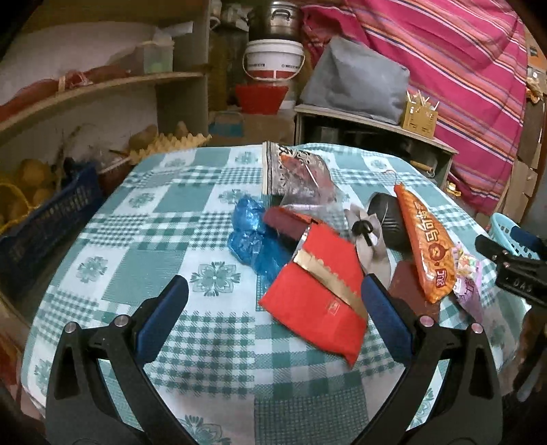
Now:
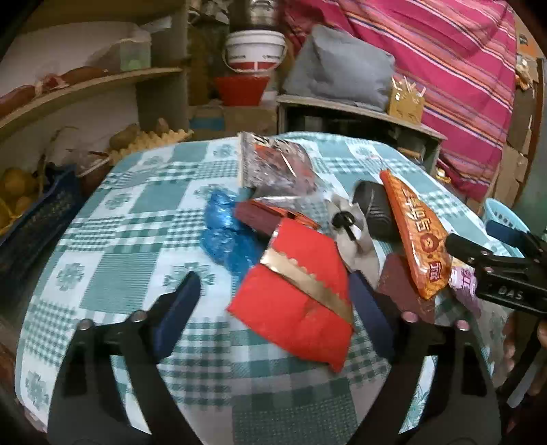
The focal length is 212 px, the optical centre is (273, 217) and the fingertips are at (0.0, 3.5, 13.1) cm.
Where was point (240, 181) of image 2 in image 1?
[265, 188]
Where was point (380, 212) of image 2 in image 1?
[393, 222]
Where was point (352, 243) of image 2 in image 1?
[369, 248]
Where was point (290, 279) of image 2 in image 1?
[317, 277]
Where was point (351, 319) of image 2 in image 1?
[366, 317]
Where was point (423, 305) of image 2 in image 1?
[429, 309]
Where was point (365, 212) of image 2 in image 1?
[381, 221]
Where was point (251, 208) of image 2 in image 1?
[279, 214]
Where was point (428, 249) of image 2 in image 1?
[435, 257]
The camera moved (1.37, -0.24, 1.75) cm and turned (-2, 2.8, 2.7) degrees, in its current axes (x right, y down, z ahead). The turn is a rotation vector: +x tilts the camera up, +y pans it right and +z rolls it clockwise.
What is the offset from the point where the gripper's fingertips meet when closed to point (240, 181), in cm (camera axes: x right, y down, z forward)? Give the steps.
Match in image 1: (265, 188)
Lens distortion: small
Without the rotation = (265, 188) rotated by (2, -2.8, -2.7) degrees = (253, 181)
Disparity in x = 253 − 240 = 13 px
Pixels from centre = 253 − 273 = -20 px
Depth = (focal length × move right − pixels from centre × move ahead) / disparity = (212 × 1.37 − (-20) × 1.75) / 13 = (290.44 − (-35)) / 13 = 325.44 / 13 = 25.0 cm
Right of the camera ≈ -3.9 cm
Down from the camera ≈ -4.4 cm
From the fingertips = (right, down, depth) − fingertips = (-3.9, -4.4, 25.0) − (0.0, 3.5, 13.1) = (-3.9, -7.9, 11.9) cm
Would closing now pinch that exact spot? no
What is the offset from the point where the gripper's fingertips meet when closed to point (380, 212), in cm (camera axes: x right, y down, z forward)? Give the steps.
Match in image 1: (393, 222)
Lens distortion: too large to triangulate
Depth by eye ≈ 20.0 cm
Right of the camera ≈ 11.1 cm
Down from the camera ≈ -0.6 cm
From the fingertips = (right, down, depth) − fingertips = (11.1, -0.6, 20.0) − (0.0, 3.5, 13.1) = (11.1, -4.1, 6.9) cm
Would closing now pinch that exact spot? no
